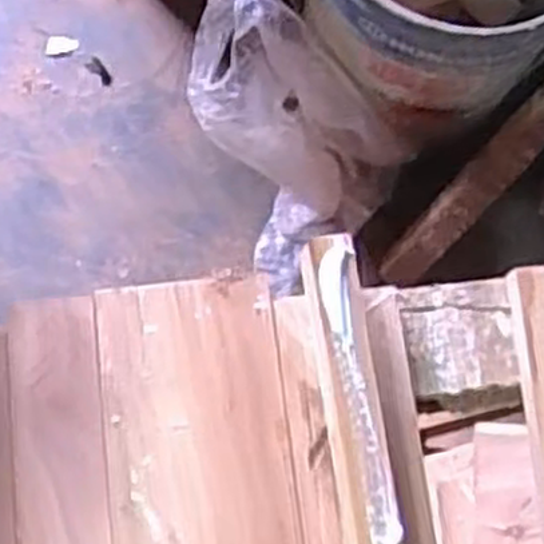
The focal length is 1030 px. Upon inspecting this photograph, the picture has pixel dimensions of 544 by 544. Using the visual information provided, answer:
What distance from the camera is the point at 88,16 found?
1320 mm

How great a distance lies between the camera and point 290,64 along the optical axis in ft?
3.58

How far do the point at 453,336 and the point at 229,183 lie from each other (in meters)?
0.74

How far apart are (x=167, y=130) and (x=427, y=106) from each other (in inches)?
13.14

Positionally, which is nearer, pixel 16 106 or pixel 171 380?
pixel 171 380

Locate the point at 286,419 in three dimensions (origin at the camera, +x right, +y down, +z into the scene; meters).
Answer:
(0.007, 0.072, 0.516)

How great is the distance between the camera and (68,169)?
50.19 inches

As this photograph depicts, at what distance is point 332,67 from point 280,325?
0.62m

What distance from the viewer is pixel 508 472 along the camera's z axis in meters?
1.02

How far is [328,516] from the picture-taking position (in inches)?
19.88

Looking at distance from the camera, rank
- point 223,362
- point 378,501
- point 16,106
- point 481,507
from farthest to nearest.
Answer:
point 16,106 → point 481,507 → point 223,362 → point 378,501

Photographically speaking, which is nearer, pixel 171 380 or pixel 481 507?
pixel 171 380

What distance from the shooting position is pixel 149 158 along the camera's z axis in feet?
4.17

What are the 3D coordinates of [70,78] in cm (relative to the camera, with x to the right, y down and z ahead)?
(-26.1, -25.0, 130.8)

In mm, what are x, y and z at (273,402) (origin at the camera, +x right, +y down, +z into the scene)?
(1, 65, 517)

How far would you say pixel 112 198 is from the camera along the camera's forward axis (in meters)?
1.27

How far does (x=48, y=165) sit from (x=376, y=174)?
410 mm

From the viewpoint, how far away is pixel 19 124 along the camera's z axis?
1285 mm

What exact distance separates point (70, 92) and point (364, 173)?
0.40 meters

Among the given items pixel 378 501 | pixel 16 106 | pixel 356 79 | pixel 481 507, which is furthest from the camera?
pixel 16 106

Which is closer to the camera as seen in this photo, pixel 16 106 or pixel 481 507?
pixel 481 507

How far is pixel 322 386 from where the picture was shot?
520mm

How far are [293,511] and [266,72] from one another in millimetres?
678
